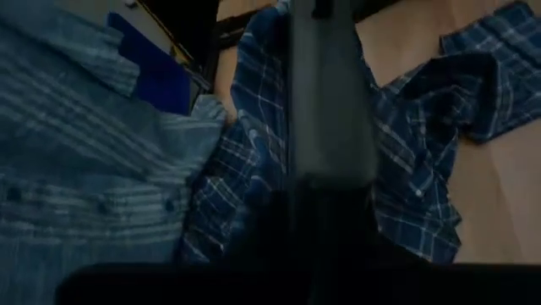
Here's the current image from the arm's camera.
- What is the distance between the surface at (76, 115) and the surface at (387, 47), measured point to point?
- 504 mm
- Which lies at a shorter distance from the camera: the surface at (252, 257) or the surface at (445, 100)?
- the surface at (252, 257)
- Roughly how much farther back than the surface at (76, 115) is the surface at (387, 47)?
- 155 mm
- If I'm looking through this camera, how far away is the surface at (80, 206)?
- 361 mm
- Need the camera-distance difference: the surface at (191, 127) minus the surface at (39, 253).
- 208 mm
